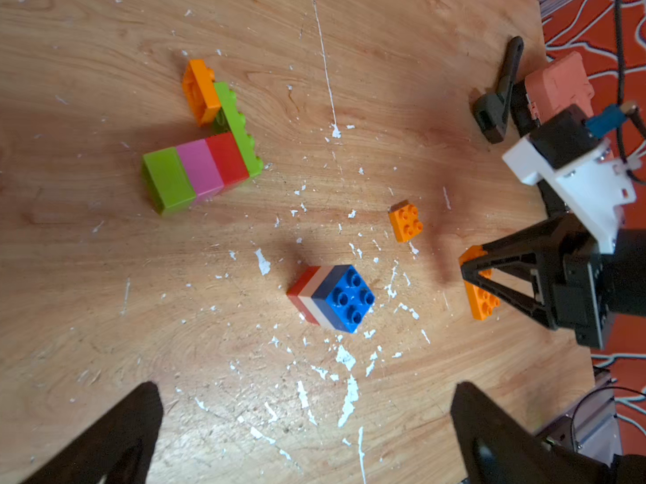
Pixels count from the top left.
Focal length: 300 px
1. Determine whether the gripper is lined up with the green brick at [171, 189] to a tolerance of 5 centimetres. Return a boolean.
false
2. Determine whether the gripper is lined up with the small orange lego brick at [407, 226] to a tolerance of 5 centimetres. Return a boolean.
false
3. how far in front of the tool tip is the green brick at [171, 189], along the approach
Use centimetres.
11 centimetres
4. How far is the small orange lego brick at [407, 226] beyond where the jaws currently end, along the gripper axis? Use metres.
0.21 metres
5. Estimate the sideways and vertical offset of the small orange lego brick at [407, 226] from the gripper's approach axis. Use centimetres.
right by 11 centimetres; down by 5 centimetres
